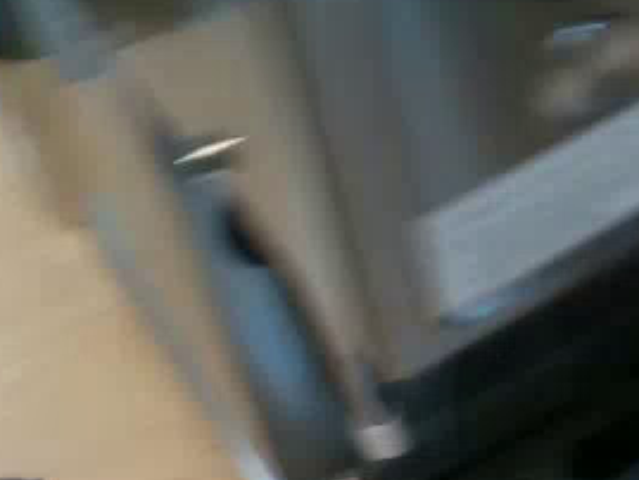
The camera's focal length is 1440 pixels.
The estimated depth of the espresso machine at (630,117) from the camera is 0.238 meters.
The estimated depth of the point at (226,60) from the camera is 0.235 meters.
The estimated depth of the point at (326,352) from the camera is 0.402 meters.
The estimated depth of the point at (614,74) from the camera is 0.230 meters.
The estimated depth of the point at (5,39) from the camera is 0.597 meters.
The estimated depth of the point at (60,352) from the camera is 0.584 meters.
